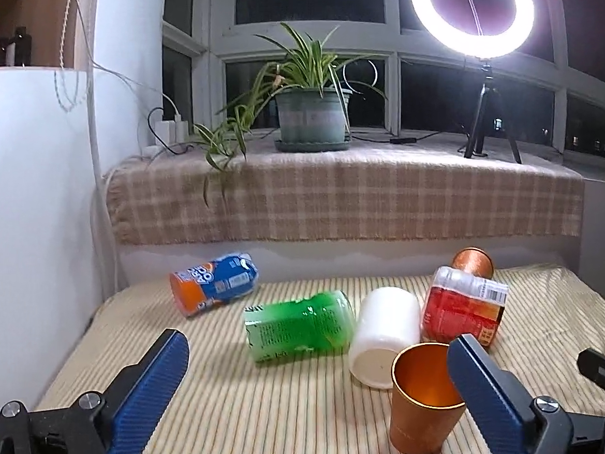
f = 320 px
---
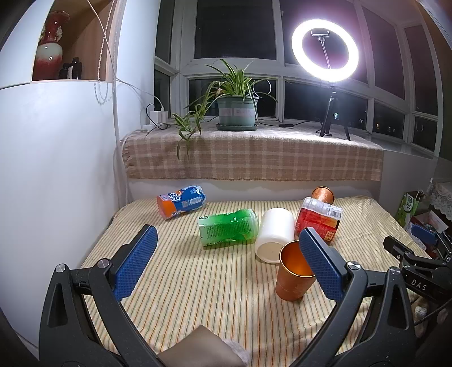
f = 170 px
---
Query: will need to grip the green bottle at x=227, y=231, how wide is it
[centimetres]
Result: About 5.8 cm.
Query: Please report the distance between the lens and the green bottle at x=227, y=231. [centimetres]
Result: About 32.6 cm.
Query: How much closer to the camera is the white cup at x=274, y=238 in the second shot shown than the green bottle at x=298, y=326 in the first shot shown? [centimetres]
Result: 6.0 cm.
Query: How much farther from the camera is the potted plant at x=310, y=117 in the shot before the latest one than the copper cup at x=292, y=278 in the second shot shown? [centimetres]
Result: 34.7 cm.
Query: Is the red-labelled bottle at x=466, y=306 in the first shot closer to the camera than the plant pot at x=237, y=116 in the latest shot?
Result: Yes.
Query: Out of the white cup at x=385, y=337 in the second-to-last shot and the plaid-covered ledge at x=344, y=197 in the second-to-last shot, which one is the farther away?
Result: The plaid-covered ledge.
